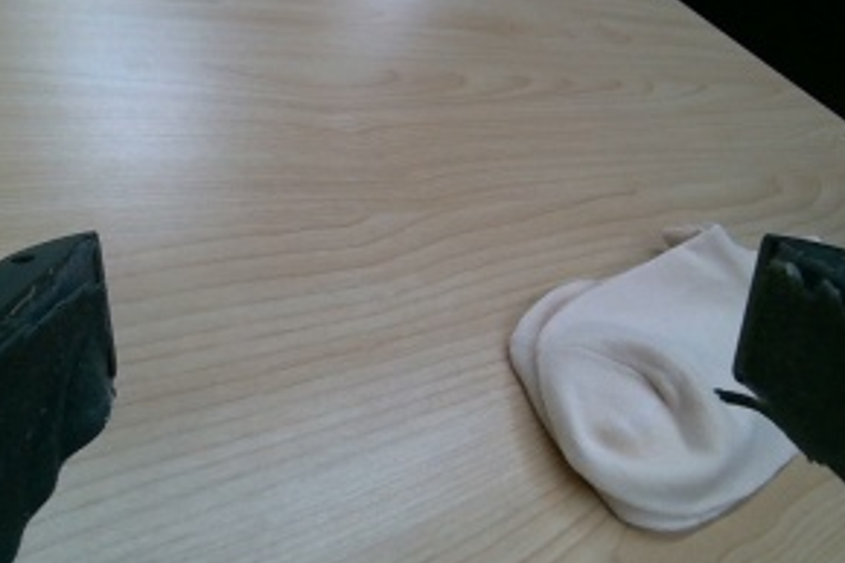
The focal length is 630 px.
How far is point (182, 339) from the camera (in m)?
0.169
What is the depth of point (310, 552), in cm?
14.1
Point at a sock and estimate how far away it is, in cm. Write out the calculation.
Position in the image: (636, 389)
Edges: (620, 275), (717, 515)
Apparent size = sqrt((717 - 620)^2 + (515 - 275)^2) = 259 px
Real size: about 8.8 cm
Distance = focal length * real size / apparent size = 630 * 8.8 / 259 = 21.4 cm
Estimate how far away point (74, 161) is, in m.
0.201
